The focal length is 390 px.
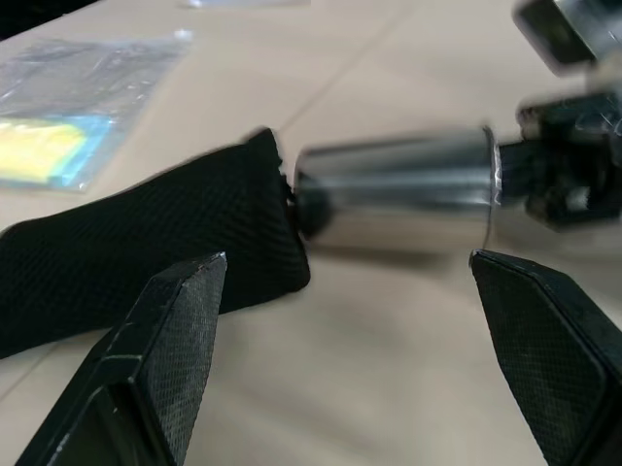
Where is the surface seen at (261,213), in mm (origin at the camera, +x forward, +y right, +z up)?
(160, -21, 9)

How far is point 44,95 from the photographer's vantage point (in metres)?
0.34

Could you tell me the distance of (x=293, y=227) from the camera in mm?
174

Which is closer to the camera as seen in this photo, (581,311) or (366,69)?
(581,311)

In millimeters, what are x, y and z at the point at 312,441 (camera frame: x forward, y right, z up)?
(136, 0, -74)

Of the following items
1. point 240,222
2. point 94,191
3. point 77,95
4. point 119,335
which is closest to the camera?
point 119,335

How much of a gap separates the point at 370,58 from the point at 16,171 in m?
0.31

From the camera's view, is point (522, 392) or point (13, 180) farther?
point (13, 180)

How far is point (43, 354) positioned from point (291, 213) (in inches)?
5.23

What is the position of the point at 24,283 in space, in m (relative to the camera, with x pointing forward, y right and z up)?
(0.166, -0.126, -0.022)

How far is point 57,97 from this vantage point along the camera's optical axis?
0.34 meters

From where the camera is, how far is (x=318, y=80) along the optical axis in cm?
34.2

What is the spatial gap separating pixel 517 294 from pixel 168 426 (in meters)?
0.07

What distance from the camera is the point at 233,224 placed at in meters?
0.16

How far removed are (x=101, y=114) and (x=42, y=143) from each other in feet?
0.20

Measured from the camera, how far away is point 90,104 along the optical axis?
0.33 meters

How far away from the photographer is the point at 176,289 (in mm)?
73

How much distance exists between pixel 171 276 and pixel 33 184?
0.828ft

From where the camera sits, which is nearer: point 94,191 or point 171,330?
point 171,330

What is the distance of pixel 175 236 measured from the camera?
6.30 inches

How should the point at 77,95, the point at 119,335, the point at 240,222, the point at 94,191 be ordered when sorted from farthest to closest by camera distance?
the point at 77,95 > the point at 94,191 > the point at 240,222 > the point at 119,335

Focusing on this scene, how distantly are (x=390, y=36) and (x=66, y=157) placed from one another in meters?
0.32

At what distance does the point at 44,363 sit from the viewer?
0.17 metres
